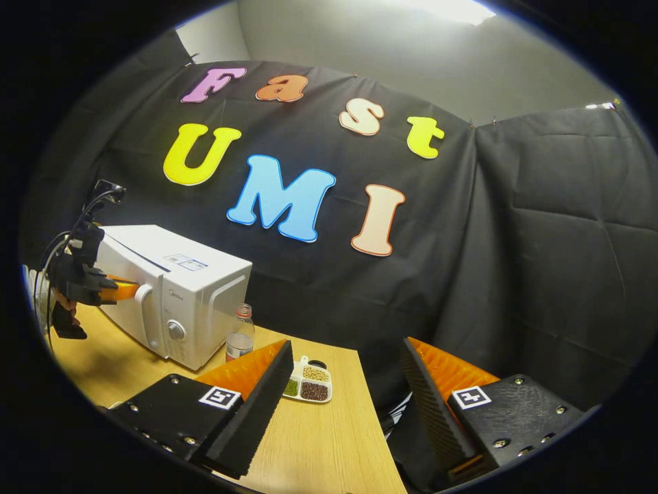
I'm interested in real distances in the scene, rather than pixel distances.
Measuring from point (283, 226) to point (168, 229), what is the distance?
527 millimetres

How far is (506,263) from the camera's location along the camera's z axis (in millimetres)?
521

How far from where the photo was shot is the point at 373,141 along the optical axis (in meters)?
0.825

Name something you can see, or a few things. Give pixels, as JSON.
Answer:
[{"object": "small clear bottle", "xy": [240, 333]}, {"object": "wooden table", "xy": [333, 446]}, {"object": "handle", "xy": [144, 313]}]

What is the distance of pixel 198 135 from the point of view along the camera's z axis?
0.731 meters

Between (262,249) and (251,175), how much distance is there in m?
0.335

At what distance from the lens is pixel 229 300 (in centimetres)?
50.6

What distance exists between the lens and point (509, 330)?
1.431 ft

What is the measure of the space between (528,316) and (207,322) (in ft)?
2.616

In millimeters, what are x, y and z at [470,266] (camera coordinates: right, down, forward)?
(502, 77, 663)

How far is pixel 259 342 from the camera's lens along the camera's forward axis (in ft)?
2.128

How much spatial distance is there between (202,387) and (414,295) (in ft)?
2.938

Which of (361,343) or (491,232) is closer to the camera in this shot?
(491,232)

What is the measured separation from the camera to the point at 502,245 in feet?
1.833

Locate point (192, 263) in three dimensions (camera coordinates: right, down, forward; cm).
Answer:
(-32.6, 4.2, 44.9)

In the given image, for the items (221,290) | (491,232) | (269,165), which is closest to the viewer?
(221,290)

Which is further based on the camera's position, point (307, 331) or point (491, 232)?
point (307, 331)

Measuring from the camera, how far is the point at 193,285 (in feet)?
1.119
